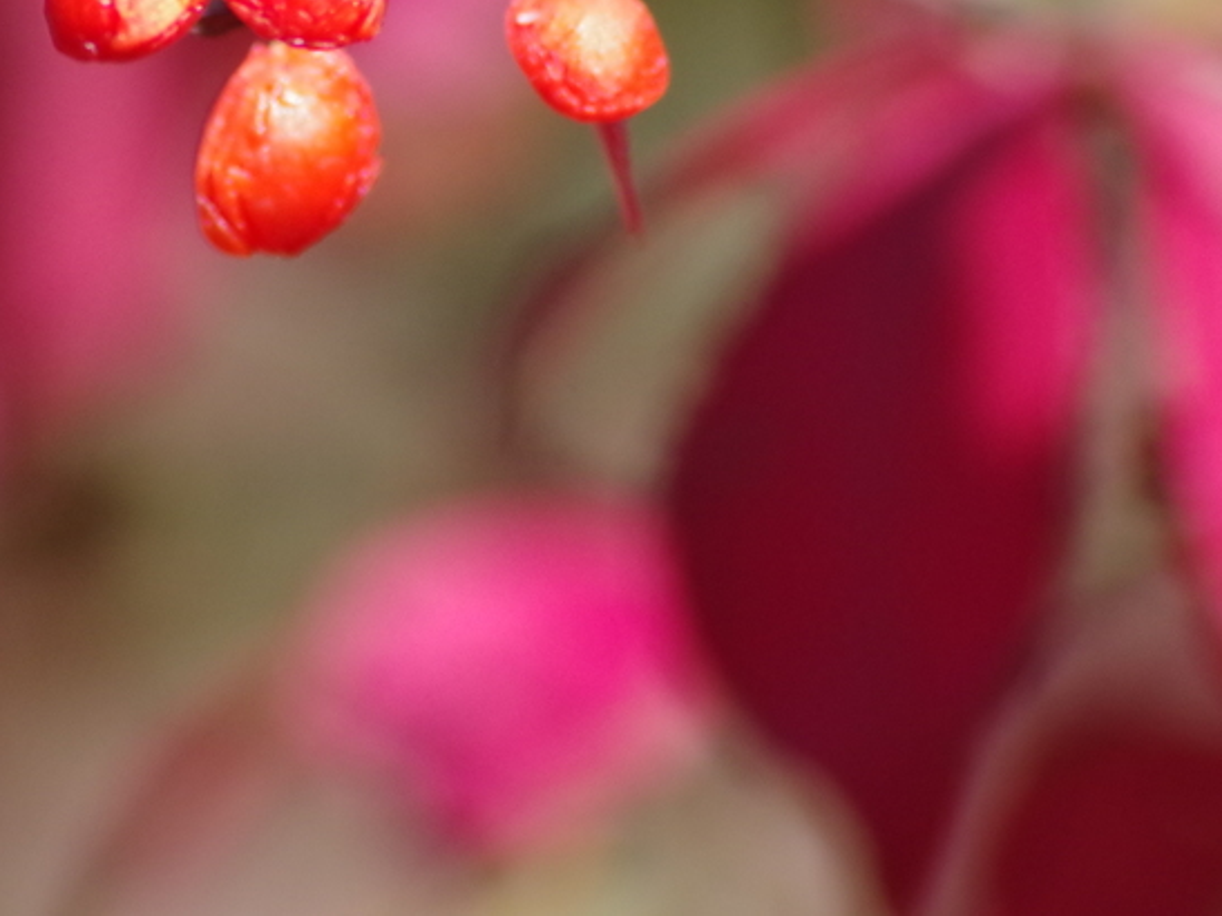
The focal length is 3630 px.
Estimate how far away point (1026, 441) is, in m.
0.156
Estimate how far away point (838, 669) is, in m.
0.153
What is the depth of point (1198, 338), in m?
0.154
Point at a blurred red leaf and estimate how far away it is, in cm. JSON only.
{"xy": [896, 456], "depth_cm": 15.8}
